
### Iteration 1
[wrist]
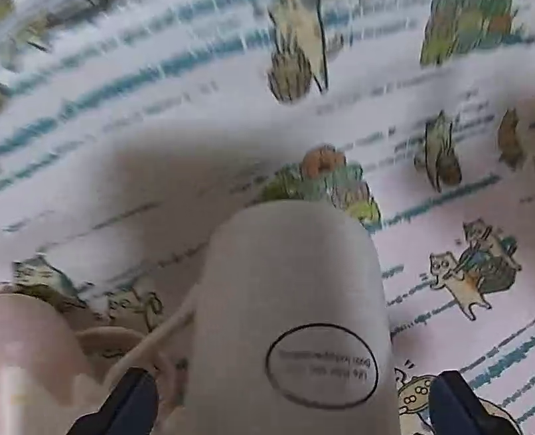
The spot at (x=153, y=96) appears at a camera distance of 138 mm.

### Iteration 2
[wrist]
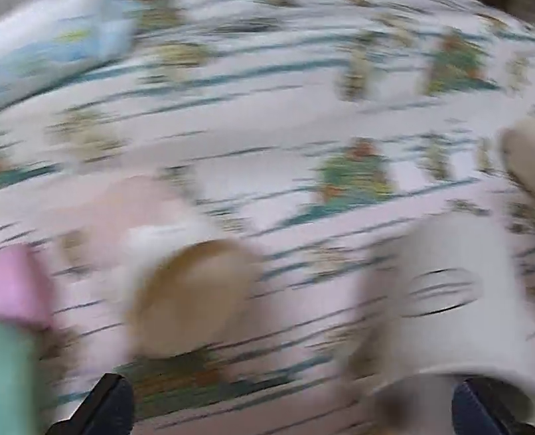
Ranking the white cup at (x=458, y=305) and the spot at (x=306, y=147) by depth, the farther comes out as the spot at (x=306, y=147).
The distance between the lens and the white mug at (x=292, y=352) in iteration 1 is 114 mm.
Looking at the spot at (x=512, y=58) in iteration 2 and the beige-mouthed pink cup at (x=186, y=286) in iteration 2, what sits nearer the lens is the beige-mouthed pink cup at (x=186, y=286) in iteration 2.
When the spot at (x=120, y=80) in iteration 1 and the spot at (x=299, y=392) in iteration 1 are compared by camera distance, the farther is the spot at (x=120, y=80) in iteration 1.
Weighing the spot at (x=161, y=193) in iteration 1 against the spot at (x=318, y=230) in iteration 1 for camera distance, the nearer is the spot at (x=318, y=230) in iteration 1.
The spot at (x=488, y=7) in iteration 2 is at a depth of 358 mm.
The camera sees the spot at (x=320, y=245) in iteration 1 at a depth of 141 mm.
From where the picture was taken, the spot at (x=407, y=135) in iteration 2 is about 343 mm away.
